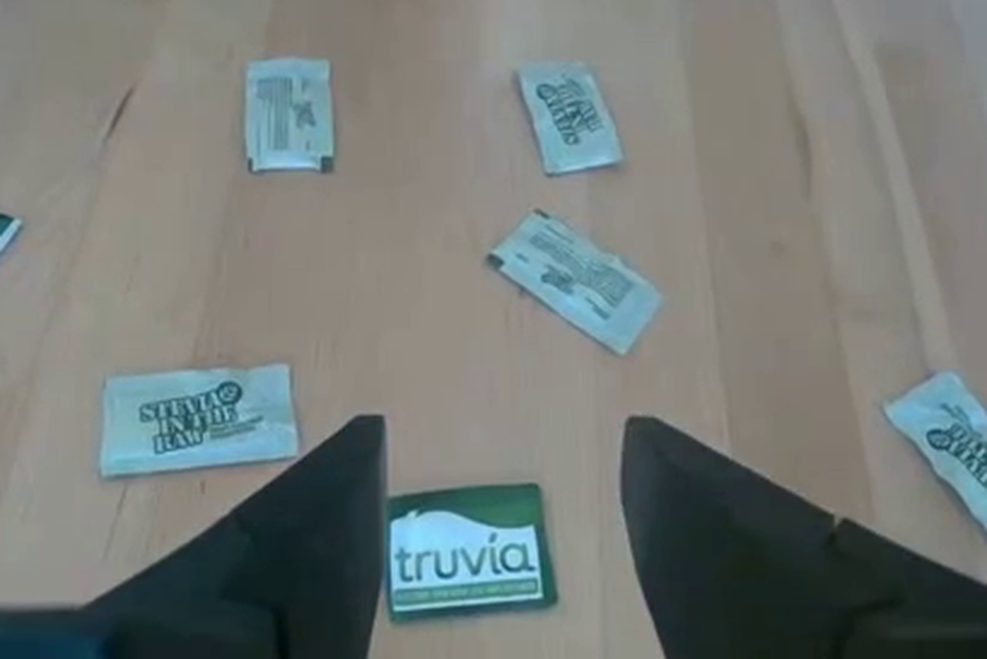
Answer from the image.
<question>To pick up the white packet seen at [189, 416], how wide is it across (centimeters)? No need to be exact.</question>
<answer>3 cm</answer>
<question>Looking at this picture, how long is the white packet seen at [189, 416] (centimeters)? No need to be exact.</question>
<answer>6 cm</answer>
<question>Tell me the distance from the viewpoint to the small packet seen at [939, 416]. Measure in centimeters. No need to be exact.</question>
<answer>28 cm</answer>
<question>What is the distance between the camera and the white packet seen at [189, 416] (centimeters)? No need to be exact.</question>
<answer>26 cm</answer>
